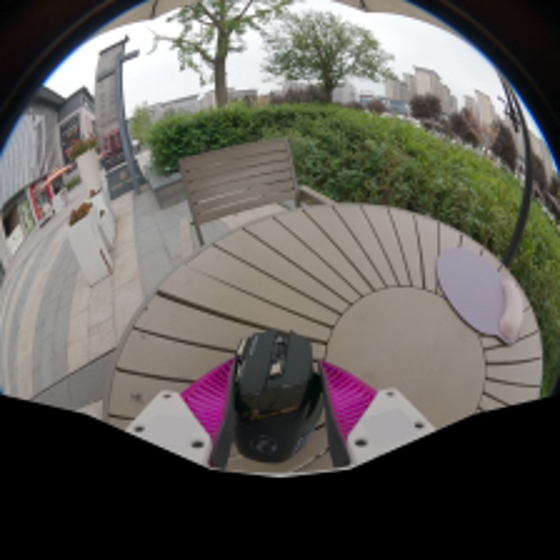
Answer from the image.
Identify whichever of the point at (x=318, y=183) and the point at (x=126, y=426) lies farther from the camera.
The point at (x=318, y=183).
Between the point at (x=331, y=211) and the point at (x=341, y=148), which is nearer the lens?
The point at (x=331, y=211).
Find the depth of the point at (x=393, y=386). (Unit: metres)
Approx. 0.20 m.
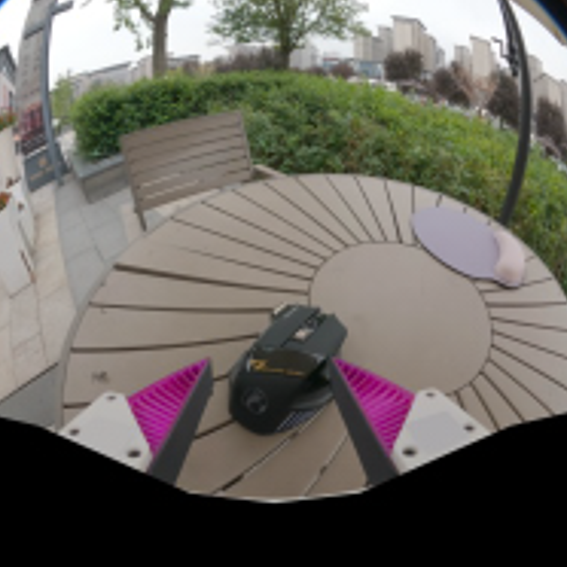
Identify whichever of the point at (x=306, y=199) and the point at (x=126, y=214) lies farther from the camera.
The point at (x=126, y=214).
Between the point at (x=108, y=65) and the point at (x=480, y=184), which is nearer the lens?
The point at (x=480, y=184).
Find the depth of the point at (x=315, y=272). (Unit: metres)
Approx. 0.33 m.
